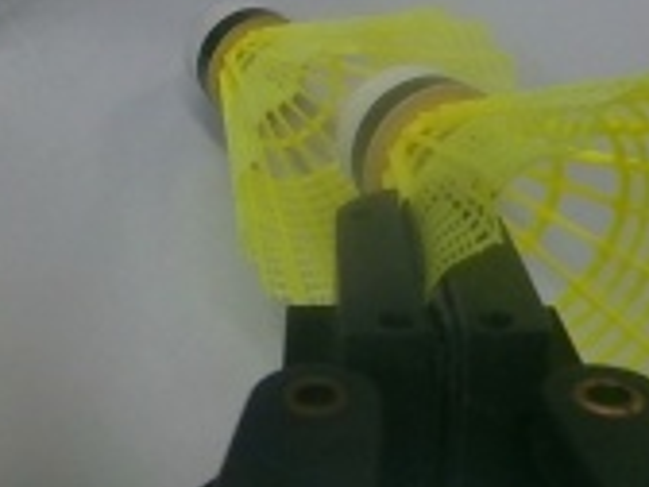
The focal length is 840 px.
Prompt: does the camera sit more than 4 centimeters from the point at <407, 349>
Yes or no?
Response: yes

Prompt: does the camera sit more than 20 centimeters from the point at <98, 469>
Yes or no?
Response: no

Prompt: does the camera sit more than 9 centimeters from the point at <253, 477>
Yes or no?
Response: no

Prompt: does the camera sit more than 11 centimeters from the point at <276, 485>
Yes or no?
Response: no

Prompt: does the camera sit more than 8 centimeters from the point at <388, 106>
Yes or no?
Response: yes

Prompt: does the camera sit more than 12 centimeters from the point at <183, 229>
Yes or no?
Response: yes

